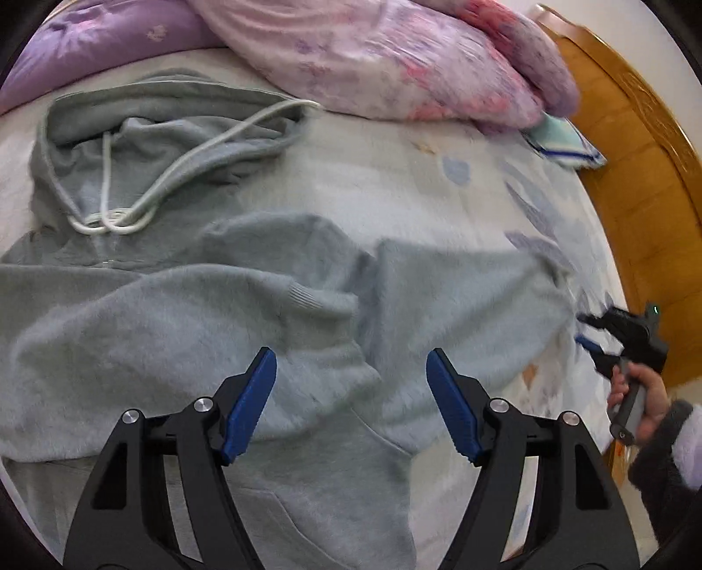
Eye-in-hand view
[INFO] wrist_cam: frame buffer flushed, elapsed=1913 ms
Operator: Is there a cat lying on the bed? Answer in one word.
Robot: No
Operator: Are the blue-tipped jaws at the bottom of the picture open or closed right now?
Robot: They are open.
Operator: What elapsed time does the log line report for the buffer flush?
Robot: 1913 ms
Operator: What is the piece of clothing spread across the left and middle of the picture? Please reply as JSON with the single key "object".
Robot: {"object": "grey hoodie"}
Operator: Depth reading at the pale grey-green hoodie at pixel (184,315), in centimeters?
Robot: 16.6 cm
